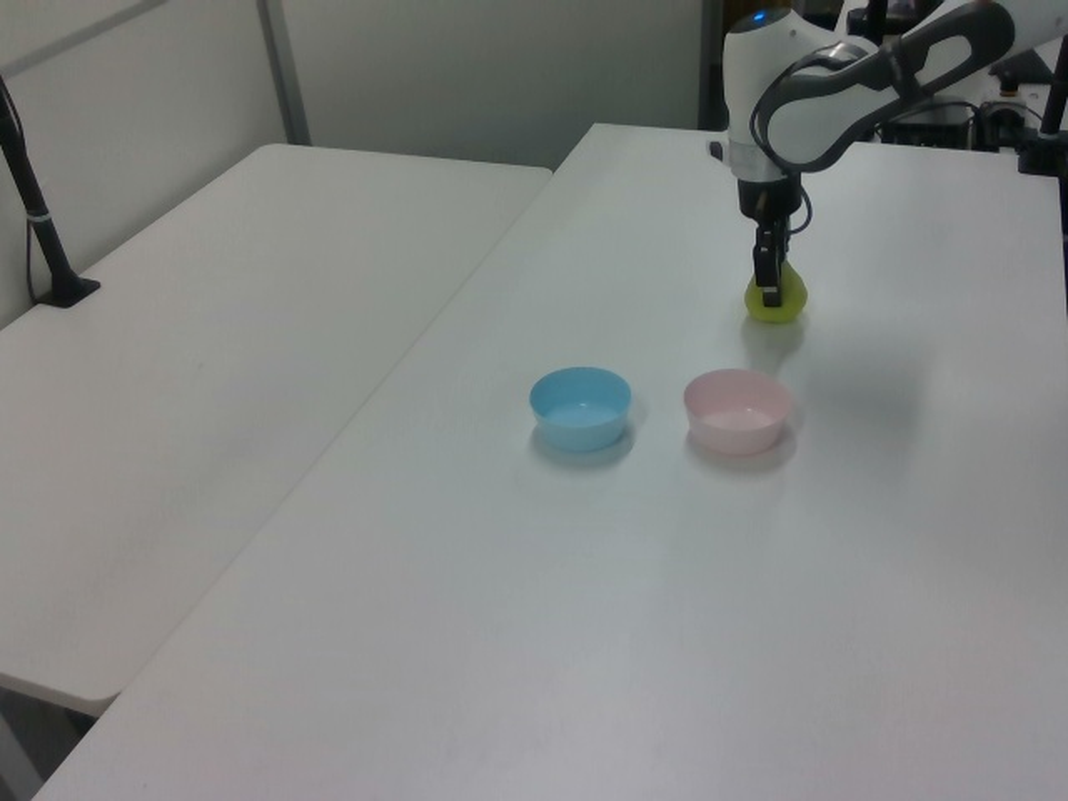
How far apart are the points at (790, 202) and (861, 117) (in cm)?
21.5
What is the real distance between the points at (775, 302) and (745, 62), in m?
0.308
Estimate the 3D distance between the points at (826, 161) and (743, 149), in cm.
14.7
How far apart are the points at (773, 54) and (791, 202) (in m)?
0.186
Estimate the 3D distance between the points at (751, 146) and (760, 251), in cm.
12.6
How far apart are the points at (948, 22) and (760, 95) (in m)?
0.236
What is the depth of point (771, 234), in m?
1.231
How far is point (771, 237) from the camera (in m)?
1.232
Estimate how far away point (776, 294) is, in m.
1.274
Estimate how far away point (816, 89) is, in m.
1.007
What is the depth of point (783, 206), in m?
1.208
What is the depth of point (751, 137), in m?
1.157
